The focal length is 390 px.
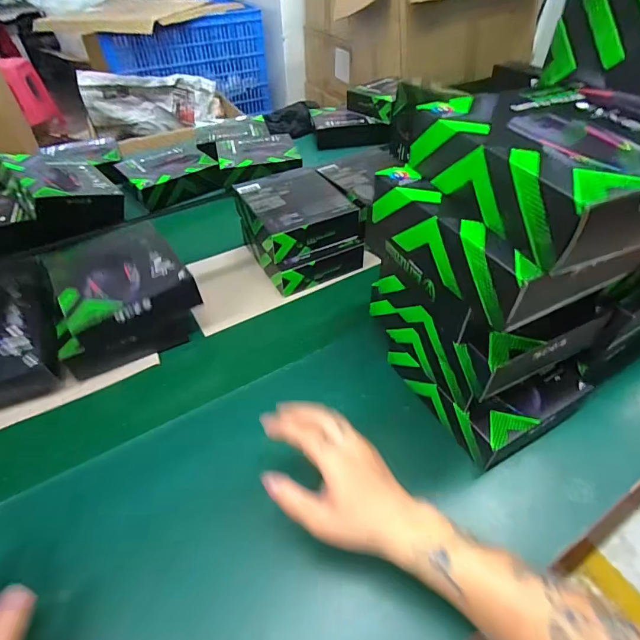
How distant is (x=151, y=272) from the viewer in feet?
1.726

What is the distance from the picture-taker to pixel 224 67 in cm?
161.5

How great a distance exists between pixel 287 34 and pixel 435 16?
0.766 meters

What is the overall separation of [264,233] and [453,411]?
39.1 cm

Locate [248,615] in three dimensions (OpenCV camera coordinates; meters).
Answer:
(-0.083, 0.342, 0.457)

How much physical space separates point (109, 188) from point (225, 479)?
0.626 metres

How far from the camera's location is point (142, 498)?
43.4 centimetres

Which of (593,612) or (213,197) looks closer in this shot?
(593,612)

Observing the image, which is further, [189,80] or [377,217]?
[189,80]

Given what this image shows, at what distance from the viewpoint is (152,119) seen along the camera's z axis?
1533 mm

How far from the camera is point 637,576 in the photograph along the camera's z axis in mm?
1004

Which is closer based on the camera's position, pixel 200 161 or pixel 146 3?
pixel 200 161

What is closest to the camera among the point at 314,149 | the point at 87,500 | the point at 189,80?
the point at 87,500

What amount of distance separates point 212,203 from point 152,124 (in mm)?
933

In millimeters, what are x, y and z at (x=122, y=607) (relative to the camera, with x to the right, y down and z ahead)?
(-195, 284, 391)

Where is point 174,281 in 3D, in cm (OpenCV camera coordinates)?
(-19.2, -5.1, 51.9)

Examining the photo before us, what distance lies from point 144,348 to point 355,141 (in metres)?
0.745

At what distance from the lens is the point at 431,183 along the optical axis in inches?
13.99

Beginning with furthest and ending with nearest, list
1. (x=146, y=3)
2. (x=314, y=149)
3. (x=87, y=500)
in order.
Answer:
(x=146, y=3), (x=314, y=149), (x=87, y=500)

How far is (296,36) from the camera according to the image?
1.634m

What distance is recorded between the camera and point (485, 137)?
29.6 cm

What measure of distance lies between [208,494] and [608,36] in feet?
1.990

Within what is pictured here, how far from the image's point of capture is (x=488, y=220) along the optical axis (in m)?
0.303
